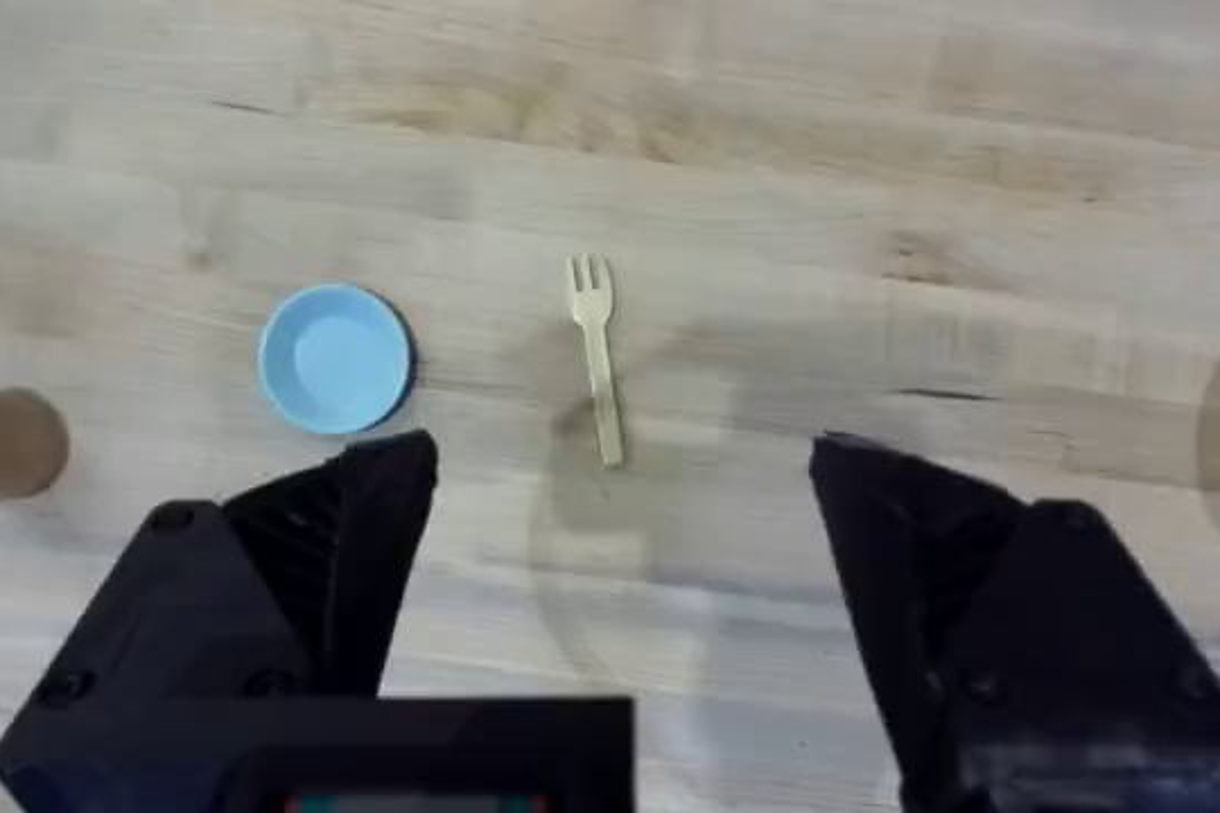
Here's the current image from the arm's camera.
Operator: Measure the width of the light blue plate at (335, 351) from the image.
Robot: 7.9 centimetres
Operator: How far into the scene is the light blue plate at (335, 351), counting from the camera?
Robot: 43.7 centimetres
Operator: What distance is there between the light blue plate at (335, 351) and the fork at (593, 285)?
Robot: 14.1 centimetres
